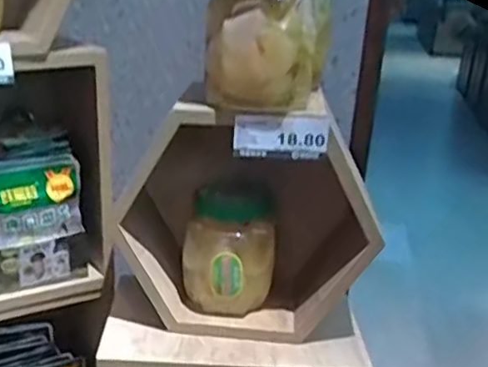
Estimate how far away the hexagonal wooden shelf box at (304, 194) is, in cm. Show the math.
Edge pixels: (114, 225), (379, 225)
True size ≈ 29.3 cm
Apparent size = 379 − 114 = 265 px
Focal length ≈ 640 px
Depth = focal length × true size ÷ apparent size = 640 × 29.3 ÷ 265 = 70.8 cm
